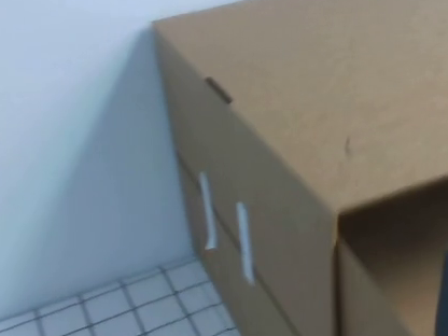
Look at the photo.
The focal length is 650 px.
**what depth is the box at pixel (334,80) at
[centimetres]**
about 46.4 cm

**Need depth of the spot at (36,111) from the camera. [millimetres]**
about 615 mm

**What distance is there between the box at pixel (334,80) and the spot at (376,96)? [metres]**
about 0.038 m

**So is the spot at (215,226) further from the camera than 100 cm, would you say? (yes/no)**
no

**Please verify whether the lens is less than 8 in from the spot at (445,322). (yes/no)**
yes

